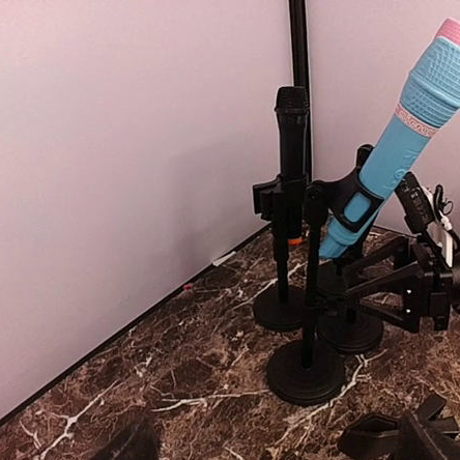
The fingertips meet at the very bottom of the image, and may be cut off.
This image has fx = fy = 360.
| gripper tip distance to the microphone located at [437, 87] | 22.7 cm |
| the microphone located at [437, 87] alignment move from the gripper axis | right by 11.0 cm, then up by 10.4 cm |
